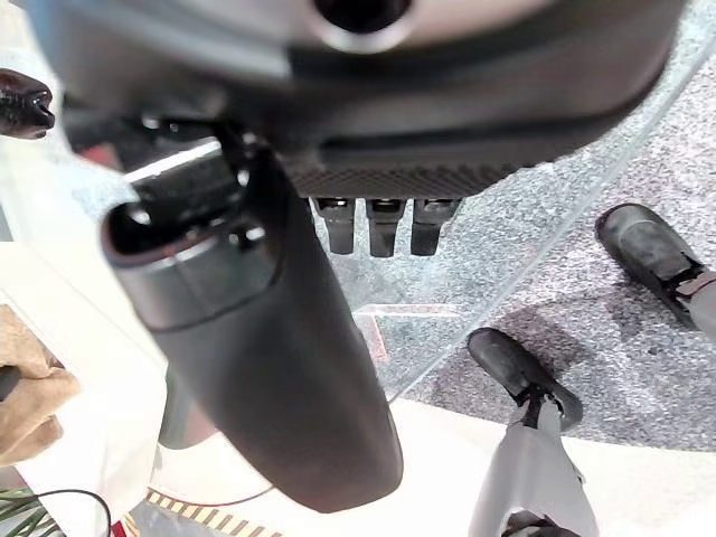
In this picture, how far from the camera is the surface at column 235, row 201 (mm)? roughly 53 mm
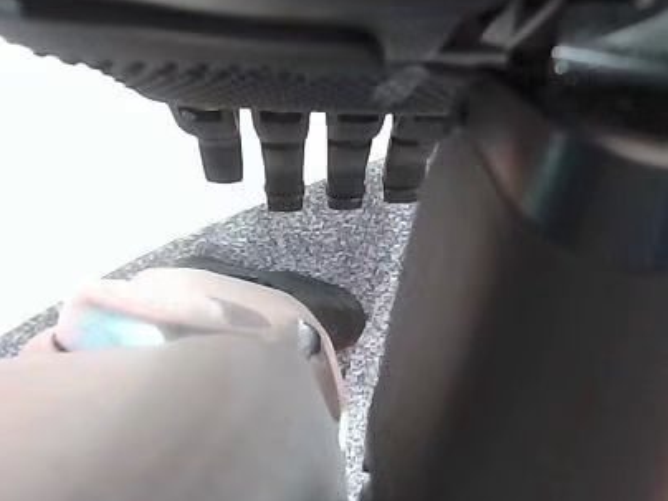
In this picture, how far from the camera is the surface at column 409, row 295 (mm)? roughly 95 mm
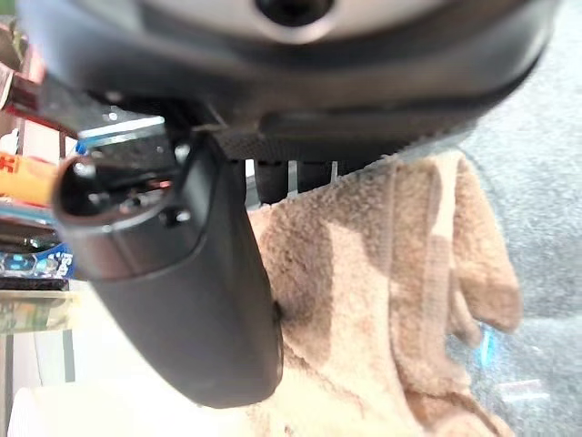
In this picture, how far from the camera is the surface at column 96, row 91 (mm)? roughly 52 mm
